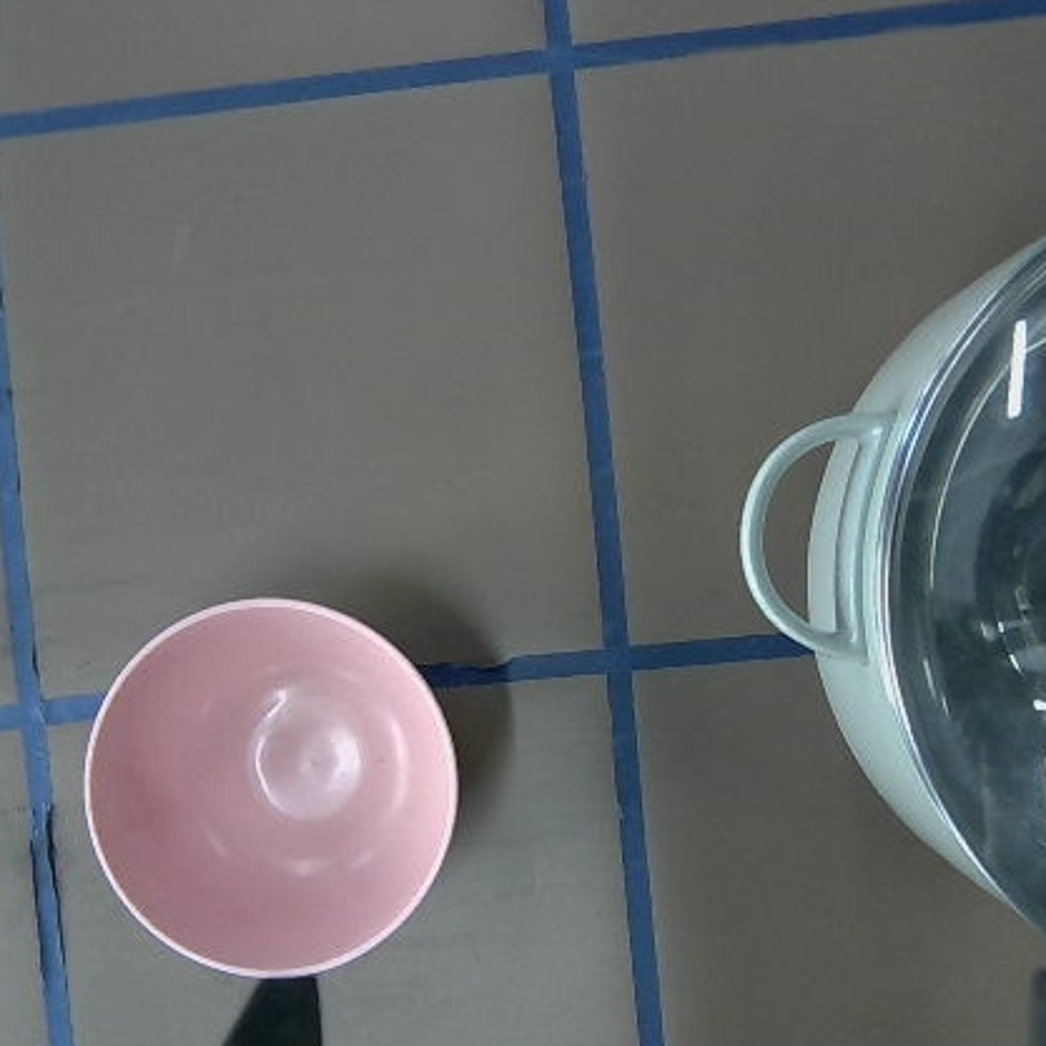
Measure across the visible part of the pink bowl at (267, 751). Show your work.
True size ≈ 13.3 cm
Opposite edges: (86, 787), (455, 787)
Apparent size = 455 - 86 = 369 px
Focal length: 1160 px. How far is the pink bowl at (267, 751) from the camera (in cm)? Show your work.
Depth = focal length × true size / apparent size = 1160 × 13.3 / 369 = 41.8 cm
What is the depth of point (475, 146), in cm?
46.0
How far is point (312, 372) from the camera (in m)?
0.465
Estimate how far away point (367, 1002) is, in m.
0.467
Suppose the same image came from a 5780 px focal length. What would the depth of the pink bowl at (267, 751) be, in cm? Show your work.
Depth = focal length × true size / apparent size = 5780 × 13.3 / 369 = 208.3 cm
